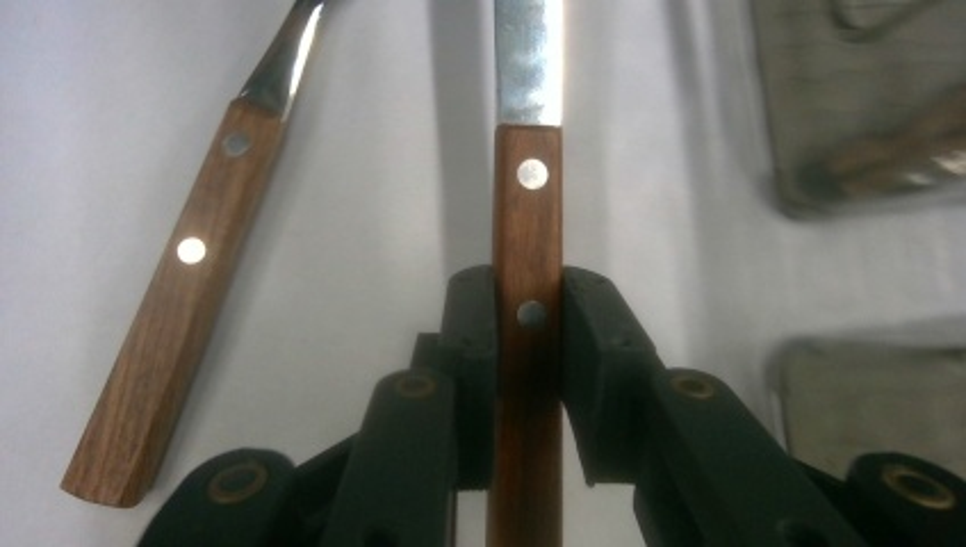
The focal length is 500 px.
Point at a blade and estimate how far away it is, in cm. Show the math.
Location: (541, 55)
Edge pixels: (497, 62), (561, 62)
Apparent size = 561 - 497 = 64 px
Physical size ≈ 1.2 cm
Depth = focal length · physical size / apparent size = 500 · 1.2 / 64 = 9.4 cm
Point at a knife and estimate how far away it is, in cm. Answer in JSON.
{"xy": [112, 470], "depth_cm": 11.2}
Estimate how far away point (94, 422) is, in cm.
11.2
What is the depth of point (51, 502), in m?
0.119
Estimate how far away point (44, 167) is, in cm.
12.4
